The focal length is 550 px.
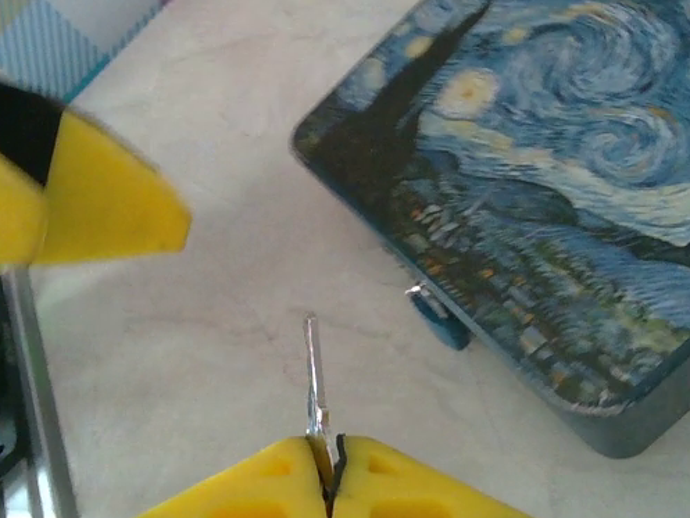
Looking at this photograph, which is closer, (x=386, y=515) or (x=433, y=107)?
(x=386, y=515)

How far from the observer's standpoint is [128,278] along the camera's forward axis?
14.95 inches

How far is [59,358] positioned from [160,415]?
4.76 inches

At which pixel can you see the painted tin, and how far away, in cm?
(576, 209), 16.5 cm

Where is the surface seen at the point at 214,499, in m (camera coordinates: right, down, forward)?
(-0.017, 0.032, 0.071)

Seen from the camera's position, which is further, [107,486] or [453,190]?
[107,486]

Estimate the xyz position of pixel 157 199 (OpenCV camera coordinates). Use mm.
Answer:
(-64, -20, 185)

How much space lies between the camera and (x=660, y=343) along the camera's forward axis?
0.453 ft

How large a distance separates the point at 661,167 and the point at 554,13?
7.9 centimetres

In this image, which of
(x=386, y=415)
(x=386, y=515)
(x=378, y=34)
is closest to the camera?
(x=386, y=515)

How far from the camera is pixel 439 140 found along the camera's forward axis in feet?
0.662

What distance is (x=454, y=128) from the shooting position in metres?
0.201

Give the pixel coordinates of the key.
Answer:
(314, 375)

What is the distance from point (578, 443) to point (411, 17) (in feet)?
0.613

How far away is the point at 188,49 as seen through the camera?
49.5 cm

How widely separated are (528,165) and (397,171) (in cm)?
4.7

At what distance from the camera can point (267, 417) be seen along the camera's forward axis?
0.890 feet

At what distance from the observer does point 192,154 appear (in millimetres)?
412

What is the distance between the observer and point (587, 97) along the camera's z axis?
0.180 meters
